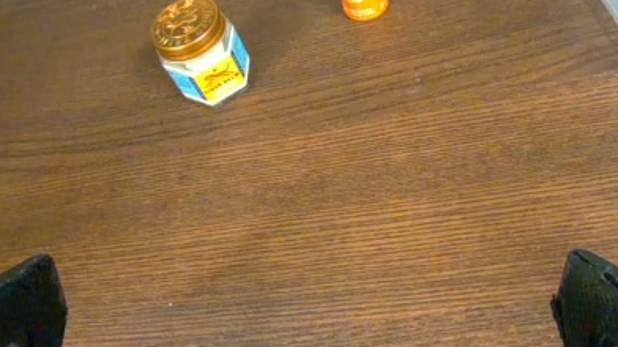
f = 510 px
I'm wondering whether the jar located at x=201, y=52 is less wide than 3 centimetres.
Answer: No
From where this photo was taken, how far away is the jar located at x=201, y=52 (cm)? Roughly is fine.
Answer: 26
